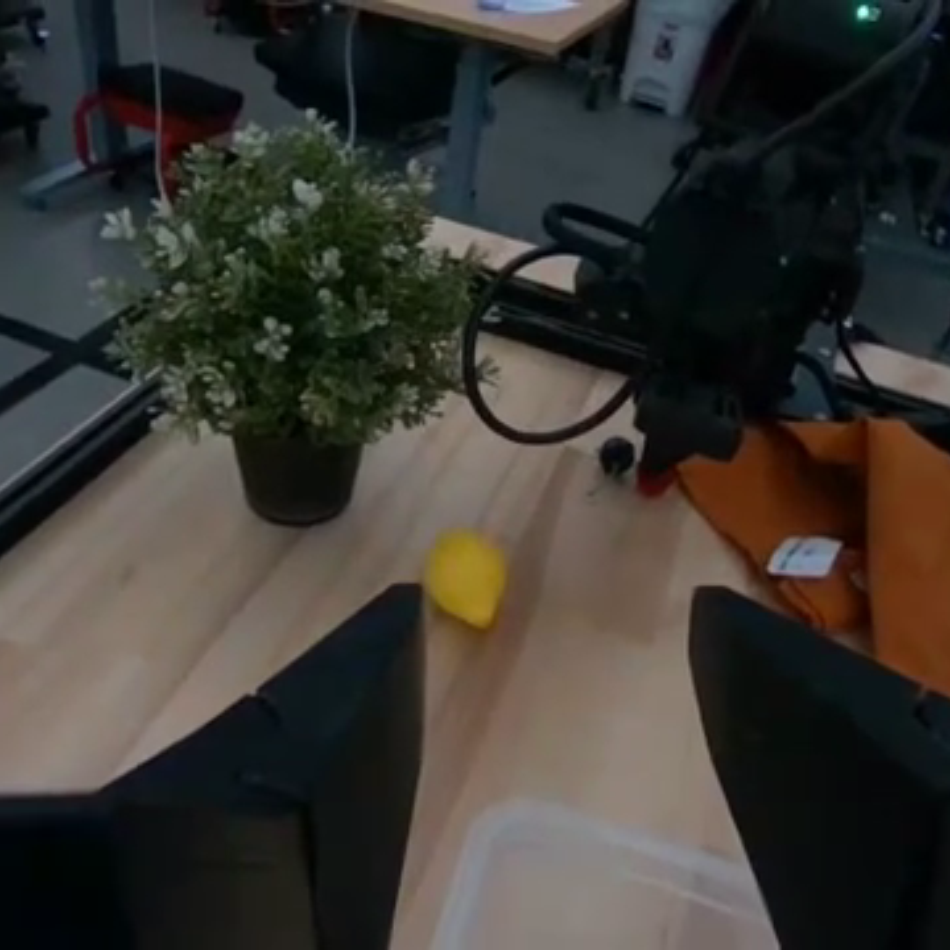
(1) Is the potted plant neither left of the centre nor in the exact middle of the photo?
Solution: no
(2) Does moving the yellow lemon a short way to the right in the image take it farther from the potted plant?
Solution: yes
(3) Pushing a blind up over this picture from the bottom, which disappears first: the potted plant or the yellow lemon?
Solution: the yellow lemon
